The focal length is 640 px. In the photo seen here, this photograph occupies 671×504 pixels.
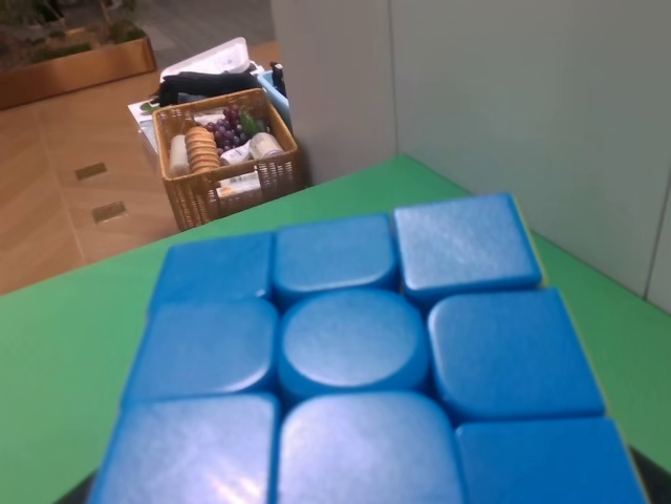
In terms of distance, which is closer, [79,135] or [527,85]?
[527,85]

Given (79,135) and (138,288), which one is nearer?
(138,288)

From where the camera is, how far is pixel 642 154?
1.629ft

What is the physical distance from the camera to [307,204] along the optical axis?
0.726 meters

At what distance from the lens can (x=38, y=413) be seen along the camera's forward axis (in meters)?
0.515

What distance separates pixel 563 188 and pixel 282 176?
2.188 feet

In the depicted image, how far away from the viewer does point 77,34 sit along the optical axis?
3.152 meters

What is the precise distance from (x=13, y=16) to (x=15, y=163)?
1125 mm

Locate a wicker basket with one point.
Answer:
[226,158]

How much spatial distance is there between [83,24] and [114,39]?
0.348 meters

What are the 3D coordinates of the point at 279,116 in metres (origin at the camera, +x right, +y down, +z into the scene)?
(-0.126, -0.295, 1.381)

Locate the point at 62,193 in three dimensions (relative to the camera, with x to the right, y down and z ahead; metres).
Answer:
(-0.932, -0.200, 2.181)

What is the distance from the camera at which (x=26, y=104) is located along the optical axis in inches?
110.37

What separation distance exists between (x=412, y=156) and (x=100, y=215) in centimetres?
150.6

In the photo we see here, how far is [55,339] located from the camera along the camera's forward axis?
580 millimetres

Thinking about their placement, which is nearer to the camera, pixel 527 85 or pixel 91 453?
pixel 91 453

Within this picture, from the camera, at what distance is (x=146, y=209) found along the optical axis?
206.5cm

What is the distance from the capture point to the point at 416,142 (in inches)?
30.55
